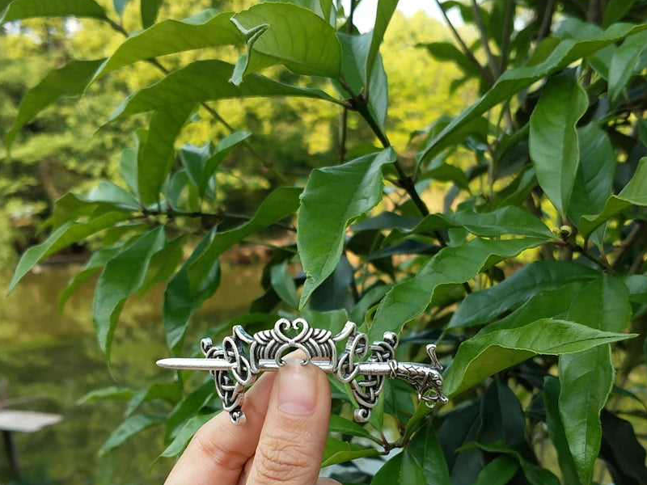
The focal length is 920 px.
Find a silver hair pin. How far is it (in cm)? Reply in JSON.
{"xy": [316, 352], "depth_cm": 28.4}
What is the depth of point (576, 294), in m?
0.30
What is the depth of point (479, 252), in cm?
29.6
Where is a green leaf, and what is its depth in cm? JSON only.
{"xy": [529, 78], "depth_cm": 30.8}
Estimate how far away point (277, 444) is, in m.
0.27
